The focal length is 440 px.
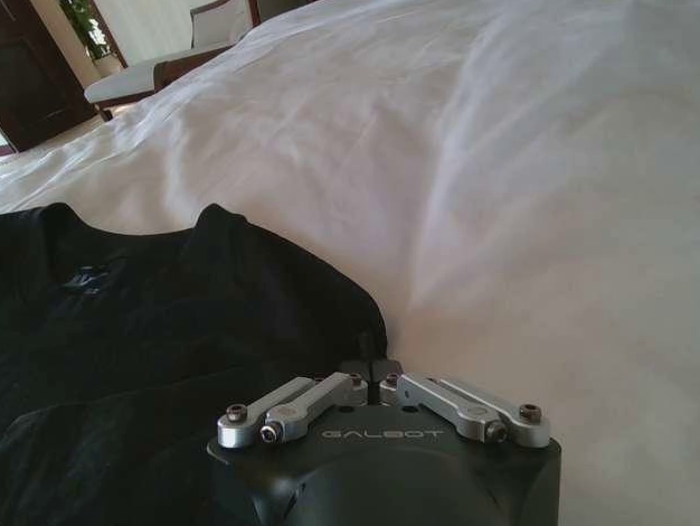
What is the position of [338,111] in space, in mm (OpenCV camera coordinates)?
(-12, -149, 433)

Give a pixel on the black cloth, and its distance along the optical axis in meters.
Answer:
(195, 320), 0.243 meters

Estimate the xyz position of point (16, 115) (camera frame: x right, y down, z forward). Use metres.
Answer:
(-2.984, -1.317, 3.865)

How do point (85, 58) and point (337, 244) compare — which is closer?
point (337, 244)

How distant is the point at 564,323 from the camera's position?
0.603 feet

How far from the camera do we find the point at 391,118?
1.265 ft

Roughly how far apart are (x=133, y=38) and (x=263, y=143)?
411.9cm

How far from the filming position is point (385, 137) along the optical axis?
0.360m

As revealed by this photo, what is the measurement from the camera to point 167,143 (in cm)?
49.8

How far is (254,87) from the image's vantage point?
605 millimetres

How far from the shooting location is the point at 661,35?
0.346m

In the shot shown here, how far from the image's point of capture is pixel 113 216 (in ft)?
1.231

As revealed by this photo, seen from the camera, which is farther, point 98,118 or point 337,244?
point 98,118

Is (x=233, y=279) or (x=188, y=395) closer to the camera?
(x=188, y=395)

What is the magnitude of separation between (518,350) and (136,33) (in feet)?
14.415

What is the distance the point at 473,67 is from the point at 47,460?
43.5 centimetres

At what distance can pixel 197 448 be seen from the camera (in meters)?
0.179

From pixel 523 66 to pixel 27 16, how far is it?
200.94 inches
